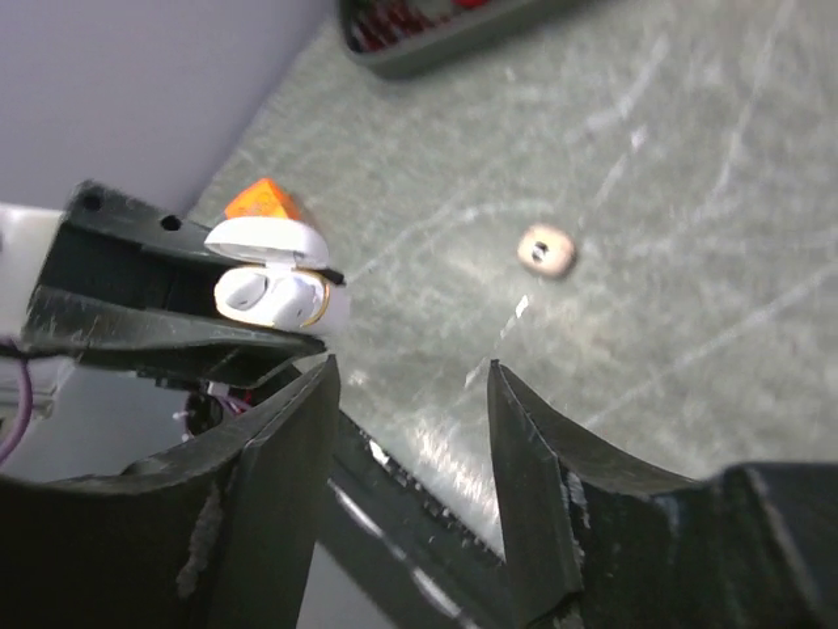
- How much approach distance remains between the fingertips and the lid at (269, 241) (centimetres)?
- 6.1 cm.
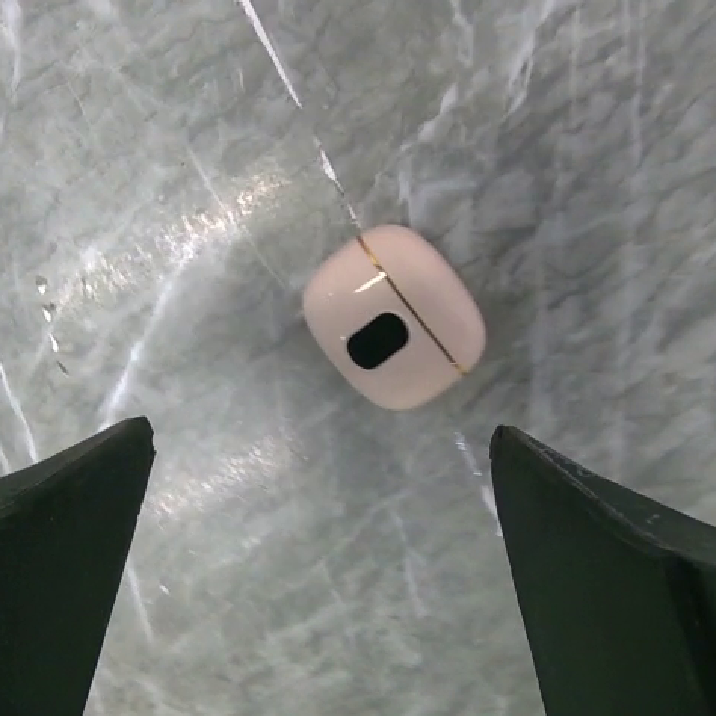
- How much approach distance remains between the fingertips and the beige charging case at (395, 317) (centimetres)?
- 3.8 cm.
